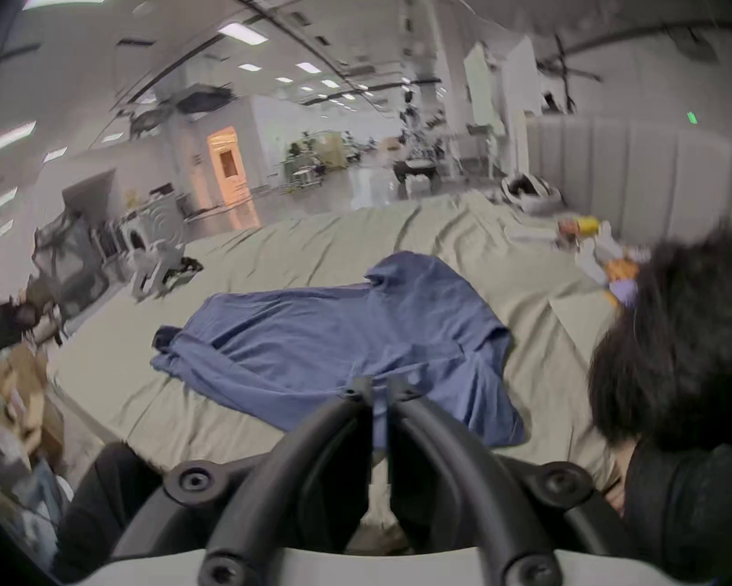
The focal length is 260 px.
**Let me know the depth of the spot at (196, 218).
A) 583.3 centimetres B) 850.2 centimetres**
A

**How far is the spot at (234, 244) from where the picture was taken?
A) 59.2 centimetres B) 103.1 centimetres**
B

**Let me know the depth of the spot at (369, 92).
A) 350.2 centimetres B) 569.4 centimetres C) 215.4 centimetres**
B

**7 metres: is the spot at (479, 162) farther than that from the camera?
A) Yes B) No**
B

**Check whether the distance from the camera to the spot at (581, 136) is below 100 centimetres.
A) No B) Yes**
B

